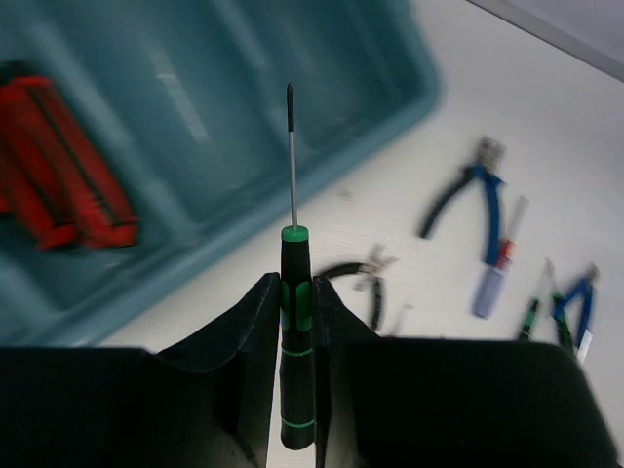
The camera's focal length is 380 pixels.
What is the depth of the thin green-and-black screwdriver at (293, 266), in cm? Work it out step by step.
Physical span ~ 1.0 cm
Endpoints: (281, 266), (309, 266)
Span in the image = 309 - 281 = 28 px
Distance = focal length * physical span / span in the image = 380 * 1.0 / 28 = 13.6 cm
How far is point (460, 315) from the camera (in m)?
0.469
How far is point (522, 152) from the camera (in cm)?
48.1
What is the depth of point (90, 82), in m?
0.256
